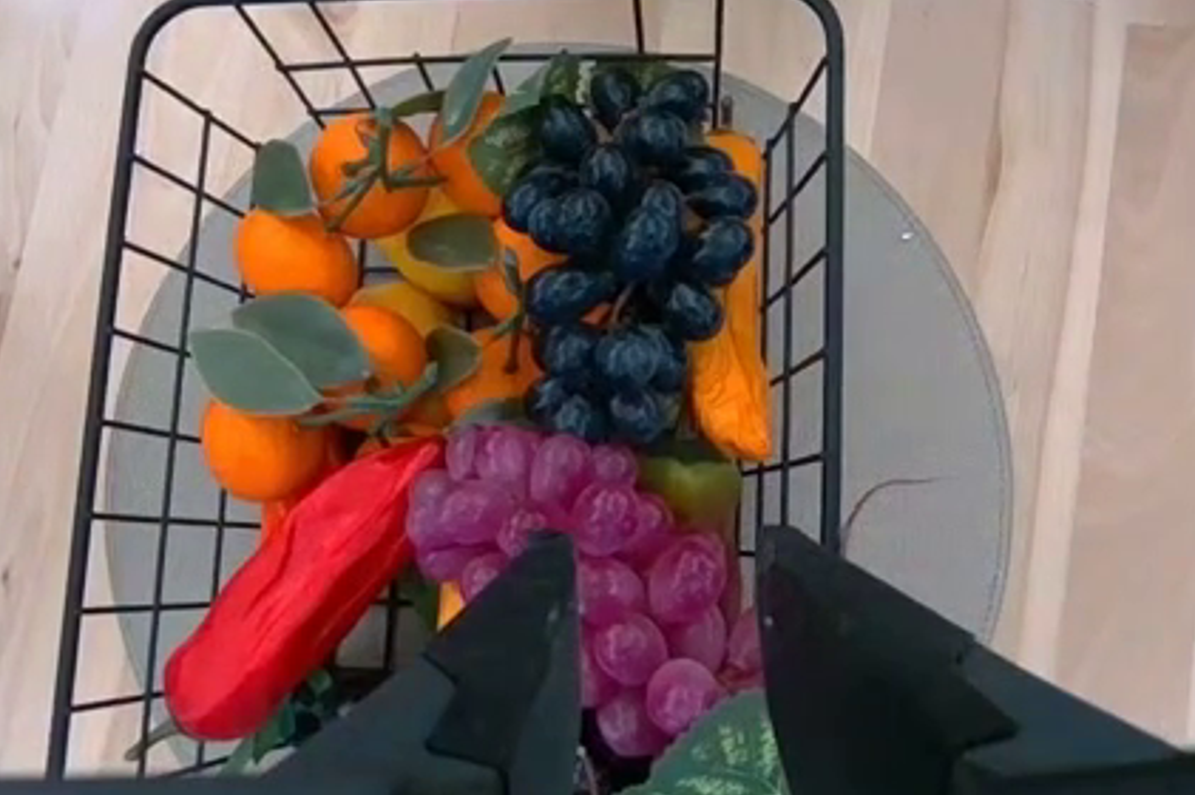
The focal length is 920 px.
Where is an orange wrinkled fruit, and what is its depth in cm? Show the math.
Position in the image: (293, 256)
Edge pixels: (237, 248), (355, 265)
Size in the image = √((355 − 237)² + (265 − 248)²) = 119 px
Real size ≈ 4.0 cm
Distance = focal length × real size / size in the image = 920 × 4.0 / 119 = 30.9 cm
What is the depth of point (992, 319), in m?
0.366
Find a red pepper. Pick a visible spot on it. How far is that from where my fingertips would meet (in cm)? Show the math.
Where the fingertips would meet: at (661, 585), depth ≈ 10.9 cm
Red pepper: at (285, 611), depth ≈ 29.5 cm
Ahead = object depth − fingertip depth = 29.5 − 10.9 = 18.6 cm
Right of the fingertips ≈ -10.3 cm
Down from the fingertips ≈ 4.0 cm
Total distance = √(ahead² + right² + down²) = √(18.6² + (-10.3)² + 4.0²) = 21.6 cm
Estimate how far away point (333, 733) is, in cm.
6.2
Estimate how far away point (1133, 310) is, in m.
0.359
